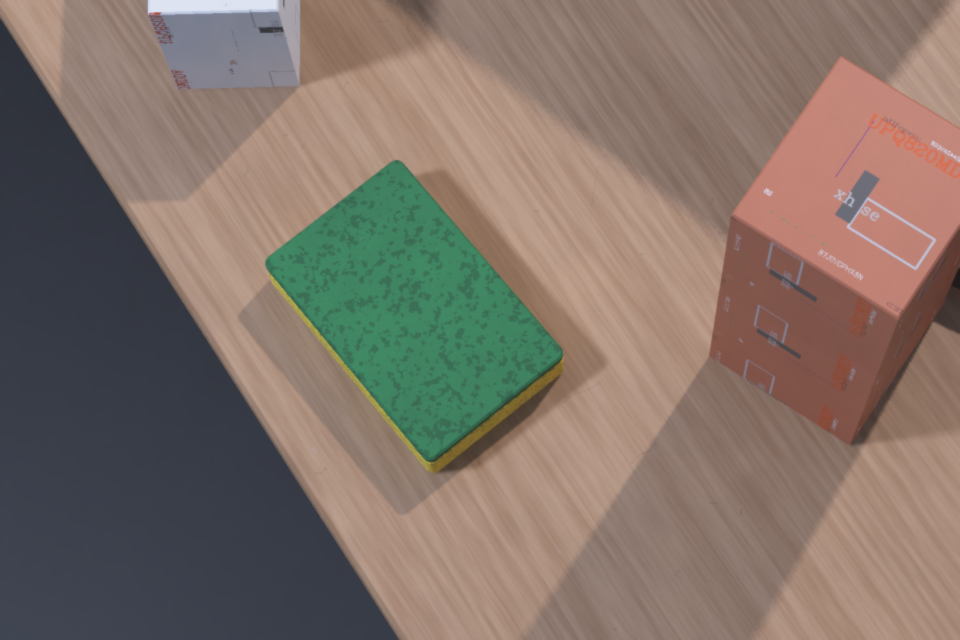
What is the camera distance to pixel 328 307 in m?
1.144

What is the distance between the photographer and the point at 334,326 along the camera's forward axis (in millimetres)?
1142

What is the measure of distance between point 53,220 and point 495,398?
3.377 feet

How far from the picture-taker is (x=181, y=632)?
2.004 meters

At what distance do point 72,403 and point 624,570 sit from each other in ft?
3.258

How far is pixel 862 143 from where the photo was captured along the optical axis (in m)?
0.981

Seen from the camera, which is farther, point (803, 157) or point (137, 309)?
point (137, 309)

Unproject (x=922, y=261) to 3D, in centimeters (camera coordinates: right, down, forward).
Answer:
(15.7, -2.1, 96.8)

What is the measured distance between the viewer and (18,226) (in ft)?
6.881

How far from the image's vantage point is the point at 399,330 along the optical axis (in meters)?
1.140

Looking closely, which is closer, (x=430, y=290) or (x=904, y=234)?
(x=904, y=234)

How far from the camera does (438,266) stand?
45.17 inches

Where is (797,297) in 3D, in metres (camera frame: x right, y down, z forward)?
(0.118, -0.008, 1.012)

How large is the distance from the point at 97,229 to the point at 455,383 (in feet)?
3.304

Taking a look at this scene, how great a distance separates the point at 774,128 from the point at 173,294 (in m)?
0.964

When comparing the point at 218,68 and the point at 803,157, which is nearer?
the point at 803,157

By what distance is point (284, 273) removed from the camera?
1149 millimetres
